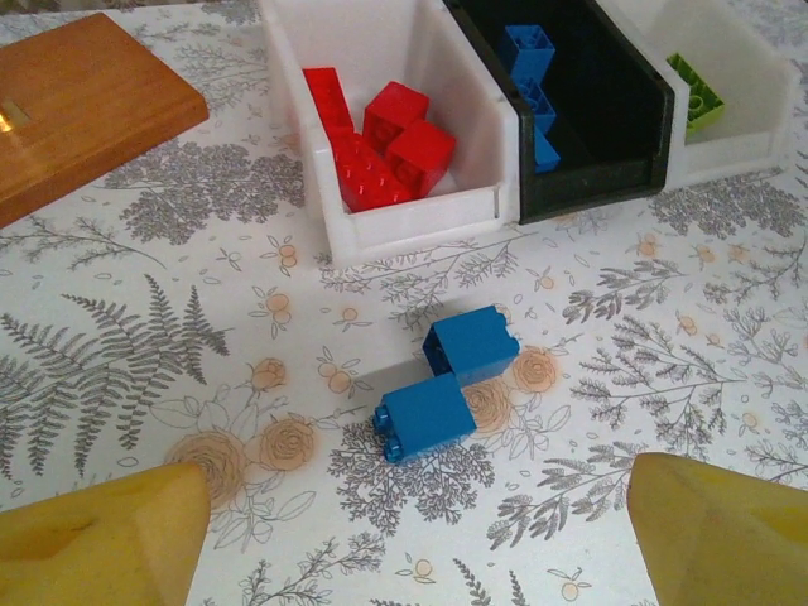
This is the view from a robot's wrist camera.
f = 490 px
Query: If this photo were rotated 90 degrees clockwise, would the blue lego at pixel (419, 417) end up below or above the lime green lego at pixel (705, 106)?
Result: Above.
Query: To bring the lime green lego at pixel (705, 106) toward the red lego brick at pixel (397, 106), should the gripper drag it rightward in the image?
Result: No.
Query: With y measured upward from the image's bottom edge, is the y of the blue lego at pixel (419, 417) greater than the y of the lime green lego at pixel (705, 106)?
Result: No.
